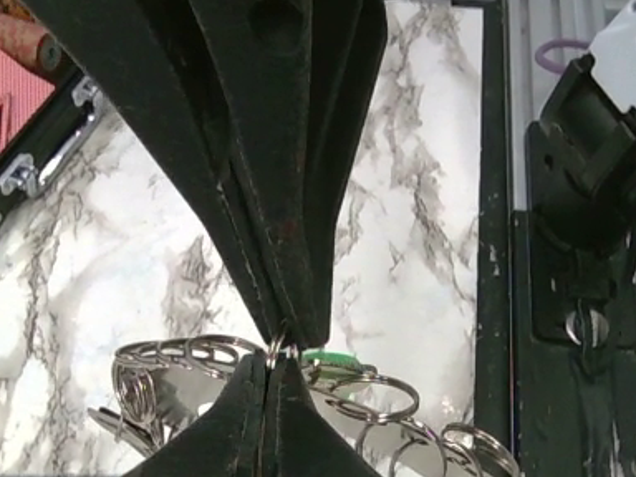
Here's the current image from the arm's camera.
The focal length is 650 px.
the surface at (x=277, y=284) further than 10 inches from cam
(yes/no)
no

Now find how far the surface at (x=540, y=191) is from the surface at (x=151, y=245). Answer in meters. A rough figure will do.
around 0.30 meters

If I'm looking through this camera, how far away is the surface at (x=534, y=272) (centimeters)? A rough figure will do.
around 47 centimeters

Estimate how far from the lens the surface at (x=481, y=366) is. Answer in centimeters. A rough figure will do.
around 44 centimeters

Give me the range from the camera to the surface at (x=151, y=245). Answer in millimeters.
around 482 millimeters

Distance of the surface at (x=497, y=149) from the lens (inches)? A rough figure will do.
around 21 inches

